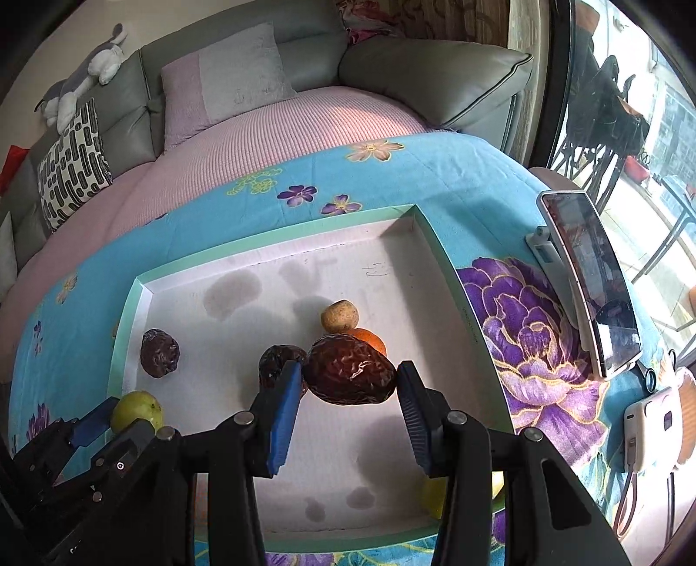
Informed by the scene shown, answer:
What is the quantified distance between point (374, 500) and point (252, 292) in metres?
0.186

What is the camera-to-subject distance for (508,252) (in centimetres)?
20.6

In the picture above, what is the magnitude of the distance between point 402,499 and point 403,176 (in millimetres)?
315

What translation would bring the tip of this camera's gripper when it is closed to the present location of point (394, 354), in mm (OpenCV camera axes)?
(32, 1, 47)

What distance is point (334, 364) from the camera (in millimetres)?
106

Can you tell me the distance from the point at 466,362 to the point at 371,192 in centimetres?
20.5

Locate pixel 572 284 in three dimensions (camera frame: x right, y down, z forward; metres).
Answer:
(0.175, -0.012, 0.152)

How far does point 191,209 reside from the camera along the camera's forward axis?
1.058 ft

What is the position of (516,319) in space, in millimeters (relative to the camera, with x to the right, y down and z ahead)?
(128, 15, 172)

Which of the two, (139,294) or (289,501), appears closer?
(289,501)

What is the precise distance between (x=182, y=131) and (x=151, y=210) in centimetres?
34.8

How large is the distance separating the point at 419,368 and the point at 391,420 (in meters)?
0.039

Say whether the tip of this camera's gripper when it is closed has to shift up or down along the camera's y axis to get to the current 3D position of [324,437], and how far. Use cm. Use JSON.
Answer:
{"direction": "down", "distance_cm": 5.1}

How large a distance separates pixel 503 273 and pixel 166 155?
798mm

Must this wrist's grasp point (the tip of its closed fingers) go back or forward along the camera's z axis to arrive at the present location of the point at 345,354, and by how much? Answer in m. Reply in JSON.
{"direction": "back", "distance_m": 0.021}

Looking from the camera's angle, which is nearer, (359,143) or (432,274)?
(432,274)

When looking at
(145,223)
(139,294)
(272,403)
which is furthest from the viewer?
(145,223)

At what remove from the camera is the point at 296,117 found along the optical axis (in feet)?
1.426

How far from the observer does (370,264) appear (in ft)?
0.720

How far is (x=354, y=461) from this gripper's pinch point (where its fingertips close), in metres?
0.065

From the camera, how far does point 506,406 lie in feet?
0.397

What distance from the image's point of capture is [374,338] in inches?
6.01

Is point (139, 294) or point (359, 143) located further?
point (359, 143)

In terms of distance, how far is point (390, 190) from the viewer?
276 mm

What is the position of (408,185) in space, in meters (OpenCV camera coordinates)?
(0.070, -0.129, 0.277)

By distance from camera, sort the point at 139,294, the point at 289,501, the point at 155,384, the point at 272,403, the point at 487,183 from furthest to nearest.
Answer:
the point at 487,183 > the point at 139,294 > the point at 155,384 > the point at 289,501 > the point at 272,403

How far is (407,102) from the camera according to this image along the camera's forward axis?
436 millimetres
